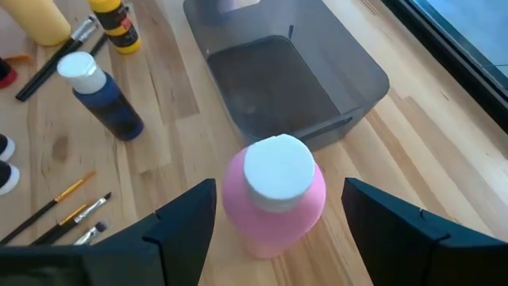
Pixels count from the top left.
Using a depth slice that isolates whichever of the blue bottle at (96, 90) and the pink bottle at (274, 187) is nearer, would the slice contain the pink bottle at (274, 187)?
yes

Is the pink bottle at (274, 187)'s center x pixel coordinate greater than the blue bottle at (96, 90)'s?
yes

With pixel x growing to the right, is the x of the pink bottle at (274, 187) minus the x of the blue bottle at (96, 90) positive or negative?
positive

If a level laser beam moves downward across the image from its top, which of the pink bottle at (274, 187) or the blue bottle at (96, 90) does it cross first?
the blue bottle

